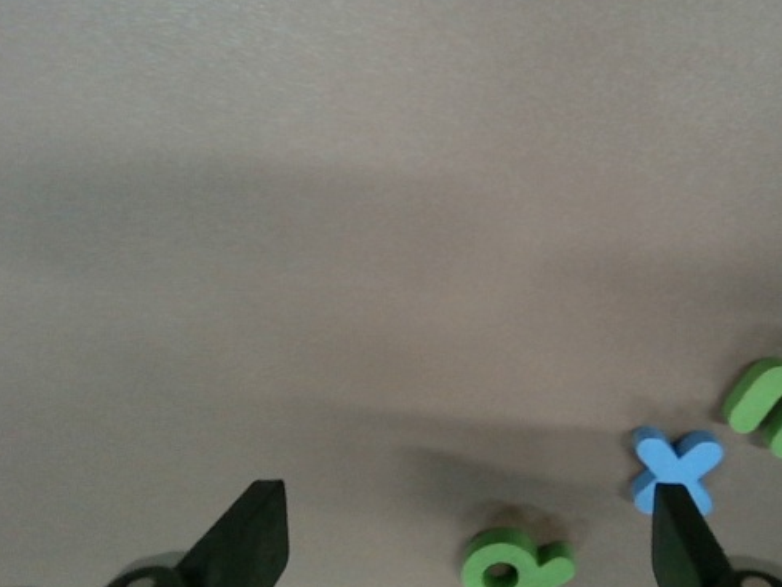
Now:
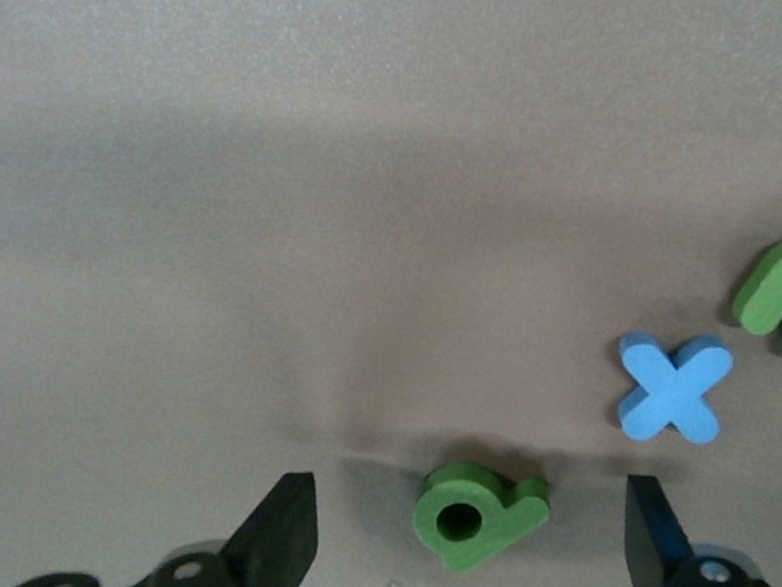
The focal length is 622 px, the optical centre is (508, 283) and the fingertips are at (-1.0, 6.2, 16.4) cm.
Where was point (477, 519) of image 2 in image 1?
[515, 575]
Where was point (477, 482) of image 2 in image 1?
[516, 545]
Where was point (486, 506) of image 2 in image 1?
[523, 565]
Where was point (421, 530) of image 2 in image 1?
[468, 584]
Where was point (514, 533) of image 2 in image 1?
out of view
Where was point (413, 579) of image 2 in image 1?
out of view
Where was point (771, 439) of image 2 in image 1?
[753, 513]
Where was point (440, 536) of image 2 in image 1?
out of view
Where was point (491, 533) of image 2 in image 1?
out of view
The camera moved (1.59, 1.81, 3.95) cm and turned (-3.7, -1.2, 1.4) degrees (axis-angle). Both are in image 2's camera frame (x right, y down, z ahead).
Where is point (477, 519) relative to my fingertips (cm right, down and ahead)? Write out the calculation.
In image 1: (515, 575)
Lens distortion: small
Without the rotation = (515, 575) rotated by (3.7, 1.2, -1.4) degrees = (534, 527)
Disparity in x = 534 − 477 = 57 px
Pixels from centre = 534 − 508 = 26 px
Depth = (focal length × move right − pixels from centre × move ahead) ÷ disparity = (622 × 1.59 − 26 × 3.95) ÷ 57 = (988.98 − 102.7) ÷ 57 = 886.28 ÷ 57 = 15.5 cm
Right of the camera = (x − centre x) × depth ÷ focal length = (477 − 508) × 15.5 ÷ 622 = -0.8 cm
Down from the camera = (y − centre y) × depth ÷ focal length = (519 − 283) × 15.5 ÷ 622 = 5.9 cm
From the fingertips = (right, down, depth) − fingertips = (-0.8, 5.9, 15.5) − (-1.0, 6.2, 16.4) = (0.2, -0.3, -0.9) cm
If I closed now, would that point be between the fingertips? yes
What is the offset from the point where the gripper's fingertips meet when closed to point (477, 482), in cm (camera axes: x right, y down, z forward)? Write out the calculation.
In image 1: (516, 545)
Lens distortion: small
Without the rotation = (516, 545) rotated by (3.7, 1.2, -1.4) degrees = (534, 499)
Disparity in x = 534 − 477 = 57 px
Pixels from centre = 534 − 508 = 26 px
Depth = (focal length × move right − pixels from centre × move ahead) ÷ disparity = (622 × 1.59 − 26 × 3.95) ÷ 57 = (988.98 − 102.7) ÷ 57 = 886.28 ÷ 57 = 15.5 cm
Right of the camera = (x − centre x) × depth ÷ focal length = (477 − 508) × 15.5 ÷ 622 = -0.8 cm
Down from the camera = (y − centre y) × depth ÷ focal length = (482 − 283) × 15.5 ÷ 622 = 5.0 cm
From the fingertips = (right, down, depth) − fingertips = (-0.8, 5.0, 15.5) − (-1.0, 6.2, 16.4) = (0.2, -1.2, -0.9) cm
If I closed now, would that point be between the fingertips? maybe
